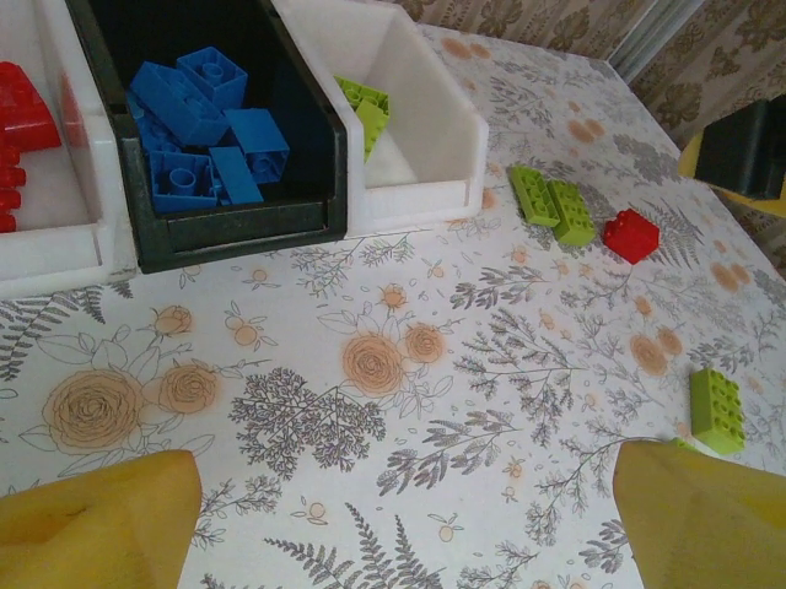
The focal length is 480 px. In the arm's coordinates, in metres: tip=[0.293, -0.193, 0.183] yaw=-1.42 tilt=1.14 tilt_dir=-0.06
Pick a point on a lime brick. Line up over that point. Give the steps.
Lime brick: at (574, 230)
Where the gripper would land: (256, 571)
Gap right in the image ≈ 0.233 m
Gap up in the image ≈ 0.276 m
Image right, in the arm's axes = (cos(yaw), sin(yaw)) = (cos(-1.42), sin(-1.42)) = (0.150, -0.989)
Image up, in the arm's axes = (-sin(yaw), cos(yaw)) = (0.989, 0.150)
Move = gap right × image right + gap up × image up = 0.233 × (0.150, -0.989) + 0.276 × (0.989, 0.150) = (0.308, -0.189) m
Target = tip + move = (0.293, -0.193) + (0.308, -0.189) = (0.601, -0.382) m
Length of the move = √(0.308² + (-0.189)²) = 0.361 m
Lined up before the move (within 0.02 m)? 0.361 ≥ 0.02, so no
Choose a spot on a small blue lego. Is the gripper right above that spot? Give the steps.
Small blue lego: at (209, 68)
Where the gripper would land: (256, 571)
Gap right in the image ≈ -0.087 m
Gap up in the image ≈ 0.279 m
Image right, in the arm's axes = (cos(yaw), sin(yaw)) = (cos(-1.42), sin(-1.42)) = (0.150, -0.989)
Image up, in the arm's axes = (-sin(yaw), cos(yaw)) = (0.989, 0.150)
Move = gap right × image right + gap up × image up = -0.087 × (0.150, -0.989) + 0.279 × (0.989, 0.150) = (0.263, 0.128) m
Target = tip + move = (0.293, -0.193) + (0.263, 0.128) = (0.556, -0.065) m
Length of the move = √(0.263² + 0.128²) = 0.292 m
Lined up (within 0.02 m)? 0.292 ≥ 0.02, so no
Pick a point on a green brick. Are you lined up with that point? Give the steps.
Green brick: at (716, 408)
Where the gripper would land: (256, 571)
Gap right in the image ≈ 0.339 m
Gap up in the image ≈ 0.123 m
Image right, in the arm's axes = (cos(yaw), sin(yaw)) = (cos(-1.42), sin(-1.42)) = (0.150, -0.989)
Image up, in the arm's axes = (-sin(yaw), cos(yaw)) = (0.989, 0.150)
Move = gap right × image right + gap up × image up = 0.339 × (0.150, -0.989) + 0.123 × (0.989, 0.150) = (0.172, -0.317) m
Target = tip + move = (0.293, -0.193) + (0.172, -0.317) = (0.465, -0.510) m
Length of the move = √(0.172² + (-0.317)²) = 0.361 m
Lined up (within 0.02 m)? 0.361 ≥ 0.02, so no
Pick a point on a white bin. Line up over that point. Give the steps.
White bin: at (375, 43)
Where the gripper would land: (256, 571)
Gap right in the image ≈ 0.023 m
Gap up in the image ≈ 0.379 m
Image right, in the arm's axes = (cos(yaw), sin(yaw)) = (cos(-1.42), sin(-1.42)) = (0.150, -0.989)
Image up, in the arm's axes = (-sin(yaw), cos(yaw)) = (0.989, 0.150)
Move = gap right × image right + gap up × image up = 0.023 × (0.150, -0.989) + 0.379 × (0.989, 0.150) = (0.378, 0.034) m
Target = tip + move = (0.293, -0.193) + (0.378, 0.034) = (0.671, -0.159) m
Length of the move = √(0.378² + 0.034²) = 0.380 m
Lined up before the move (within 0.02 m)? 0.380 ≥ 0.02, so no
